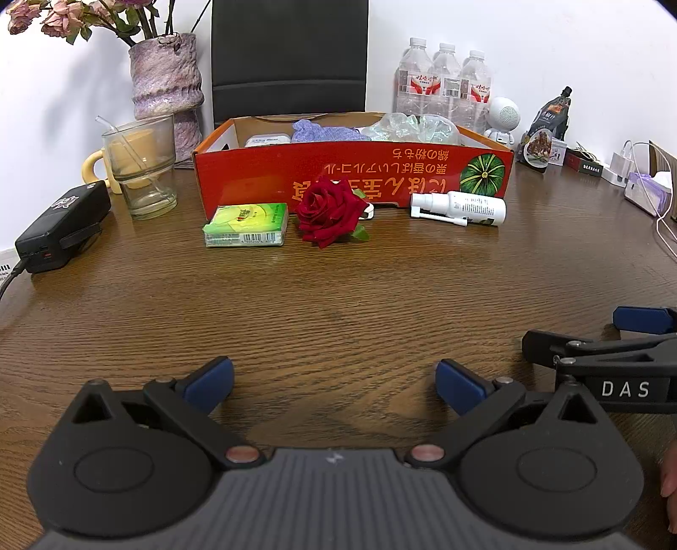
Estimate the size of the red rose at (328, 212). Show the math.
Physical span ~ 5.6 cm
Edges: (313, 242), (346, 179)
Span in the image = sqrt((346 - 313)**2 + (242 - 179)**2) = 71 px
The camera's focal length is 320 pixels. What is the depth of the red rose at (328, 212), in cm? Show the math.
Depth = focal length * physical span / span in the image = 320 * 5.6 / 71 = 25.2 cm
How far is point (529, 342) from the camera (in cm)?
15.1
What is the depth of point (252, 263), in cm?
23.1
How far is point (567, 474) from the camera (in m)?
0.042
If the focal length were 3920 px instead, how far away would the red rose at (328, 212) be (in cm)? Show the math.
Depth = focal length * physical span / span in the image = 3920 * 5.6 / 71 = 309.2 cm
